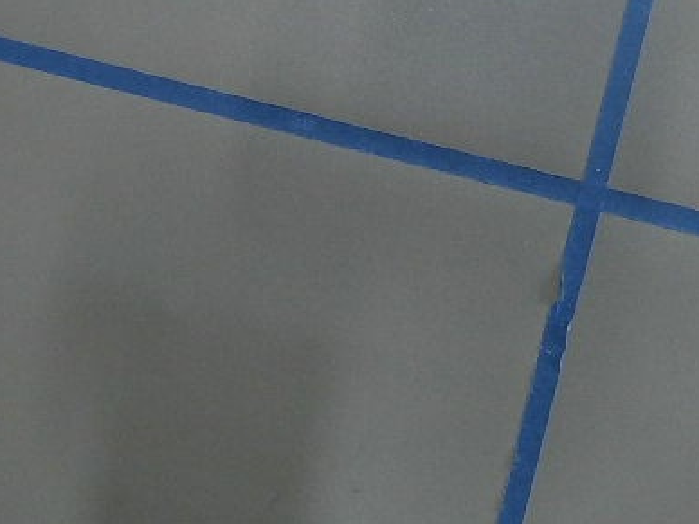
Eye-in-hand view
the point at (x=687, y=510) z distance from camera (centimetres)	34.0
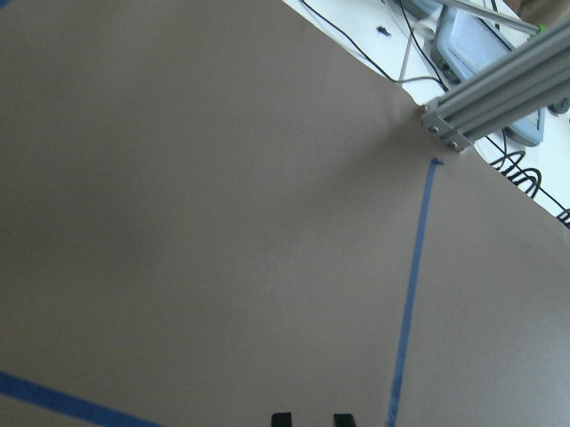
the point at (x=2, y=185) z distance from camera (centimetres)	24.3
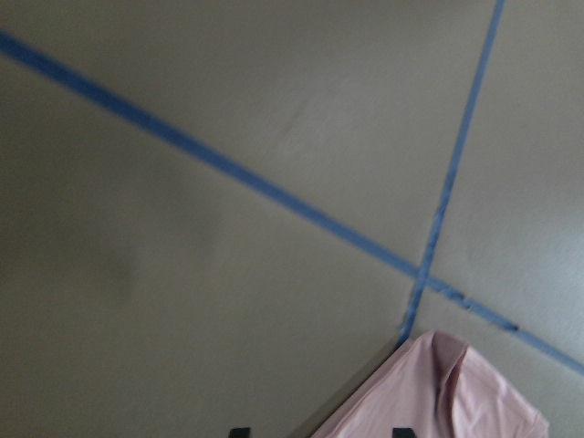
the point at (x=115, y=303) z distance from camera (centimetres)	21.2
